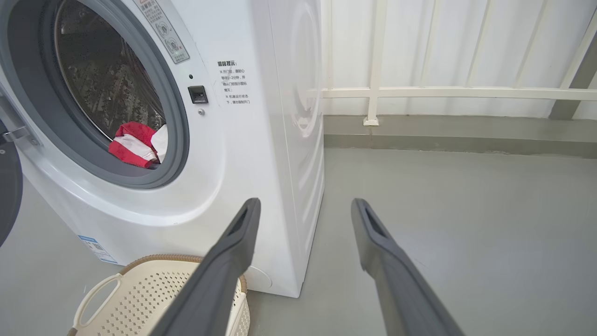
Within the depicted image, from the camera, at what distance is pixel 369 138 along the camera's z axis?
1.05 metres

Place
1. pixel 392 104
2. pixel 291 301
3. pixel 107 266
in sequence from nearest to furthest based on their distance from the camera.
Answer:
pixel 291 301, pixel 107 266, pixel 392 104

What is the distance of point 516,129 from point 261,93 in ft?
4.02

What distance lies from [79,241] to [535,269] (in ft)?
4.33

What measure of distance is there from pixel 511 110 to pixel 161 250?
1543 mm

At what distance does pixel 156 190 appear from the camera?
0.41 metres

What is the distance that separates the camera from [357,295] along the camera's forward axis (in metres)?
0.52

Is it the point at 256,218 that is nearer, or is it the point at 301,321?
the point at 256,218

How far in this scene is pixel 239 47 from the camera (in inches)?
8.74

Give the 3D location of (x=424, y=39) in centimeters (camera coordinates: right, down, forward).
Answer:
(54.2, -63.0, 94.7)

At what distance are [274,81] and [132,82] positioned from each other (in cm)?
60.8

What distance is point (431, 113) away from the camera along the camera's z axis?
46.04 inches

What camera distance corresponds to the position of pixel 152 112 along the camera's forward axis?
68.7 cm

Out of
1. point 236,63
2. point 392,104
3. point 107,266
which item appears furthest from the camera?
point 392,104

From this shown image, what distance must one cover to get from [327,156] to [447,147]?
52.3 cm

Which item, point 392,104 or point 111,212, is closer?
point 111,212

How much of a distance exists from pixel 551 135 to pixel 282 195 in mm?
1225

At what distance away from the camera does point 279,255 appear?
1.358ft

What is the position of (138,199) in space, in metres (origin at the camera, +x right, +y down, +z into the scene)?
(-0.306, 0.023, 0.438)

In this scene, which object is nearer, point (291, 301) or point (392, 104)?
point (291, 301)

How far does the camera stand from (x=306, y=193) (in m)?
0.49

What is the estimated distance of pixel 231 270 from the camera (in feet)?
0.24

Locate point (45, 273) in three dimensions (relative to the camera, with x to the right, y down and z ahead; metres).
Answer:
(-0.753, 0.257, 0.646)
